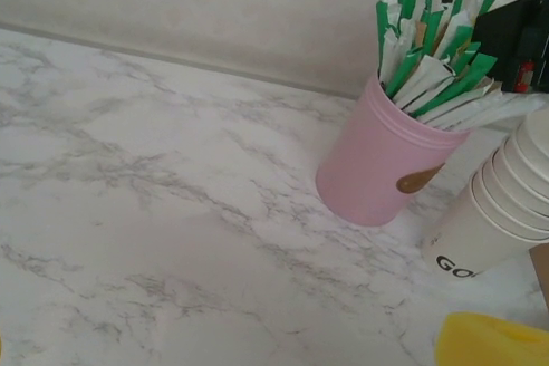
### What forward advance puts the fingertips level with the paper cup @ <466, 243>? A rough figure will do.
28 centimeters

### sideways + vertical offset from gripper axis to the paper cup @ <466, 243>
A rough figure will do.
right by 24 centimeters and down by 17 centimeters

